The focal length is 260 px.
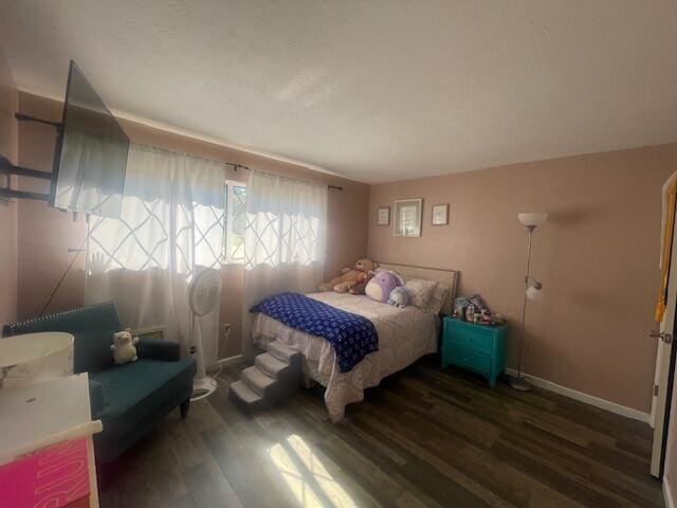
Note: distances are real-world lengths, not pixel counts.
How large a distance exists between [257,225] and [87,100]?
1.74 meters

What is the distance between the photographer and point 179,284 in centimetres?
247

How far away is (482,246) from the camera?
10.1 ft

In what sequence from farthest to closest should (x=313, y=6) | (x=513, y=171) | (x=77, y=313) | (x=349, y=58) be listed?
(x=513, y=171), (x=77, y=313), (x=349, y=58), (x=313, y=6)

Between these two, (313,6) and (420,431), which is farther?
(420,431)

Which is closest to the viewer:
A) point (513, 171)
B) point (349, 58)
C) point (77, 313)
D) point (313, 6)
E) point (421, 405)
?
point (313, 6)

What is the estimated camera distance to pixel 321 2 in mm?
1009

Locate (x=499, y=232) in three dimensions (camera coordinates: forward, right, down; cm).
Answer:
(294, 182, -24)

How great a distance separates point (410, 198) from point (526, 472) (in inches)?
119

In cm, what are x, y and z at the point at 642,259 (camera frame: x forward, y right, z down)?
(221, 257, 5)

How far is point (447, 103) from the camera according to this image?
5.58ft

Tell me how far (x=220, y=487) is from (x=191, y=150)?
2.68 m

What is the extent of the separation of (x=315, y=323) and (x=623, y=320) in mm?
2698

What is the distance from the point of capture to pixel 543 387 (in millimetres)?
2684

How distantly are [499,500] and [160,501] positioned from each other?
6.24 feet

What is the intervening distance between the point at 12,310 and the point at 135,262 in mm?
735

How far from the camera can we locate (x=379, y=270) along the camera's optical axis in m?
3.66

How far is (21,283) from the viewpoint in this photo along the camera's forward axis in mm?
1841

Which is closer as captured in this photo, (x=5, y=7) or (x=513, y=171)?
(x=5, y=7)

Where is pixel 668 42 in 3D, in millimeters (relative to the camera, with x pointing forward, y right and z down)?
(1120, 1413, -905)

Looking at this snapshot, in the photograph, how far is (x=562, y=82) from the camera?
142 centimetres

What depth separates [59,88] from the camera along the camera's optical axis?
1797 mm

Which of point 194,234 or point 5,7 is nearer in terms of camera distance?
point 5,7
